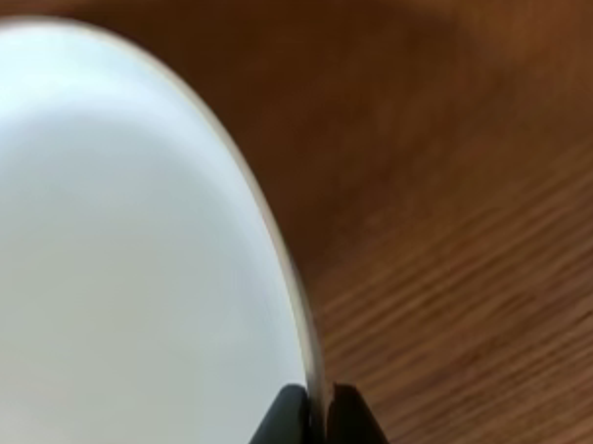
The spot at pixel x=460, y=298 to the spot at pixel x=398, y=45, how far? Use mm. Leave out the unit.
64
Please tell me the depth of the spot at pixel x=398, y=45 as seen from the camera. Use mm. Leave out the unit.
152
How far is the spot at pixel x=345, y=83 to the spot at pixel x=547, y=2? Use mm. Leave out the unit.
51
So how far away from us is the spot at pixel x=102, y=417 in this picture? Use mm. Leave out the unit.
140
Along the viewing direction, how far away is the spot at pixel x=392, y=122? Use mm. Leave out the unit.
155
